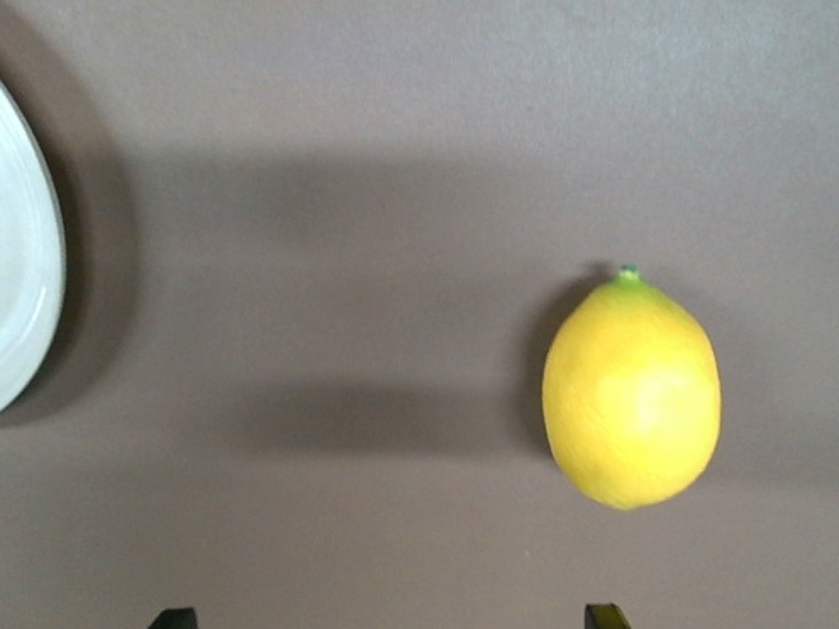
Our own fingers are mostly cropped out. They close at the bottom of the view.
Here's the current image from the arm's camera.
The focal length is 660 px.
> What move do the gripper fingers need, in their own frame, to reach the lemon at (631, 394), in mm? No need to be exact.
75 mm to the right, then 48 mm up, then 55 mm forward
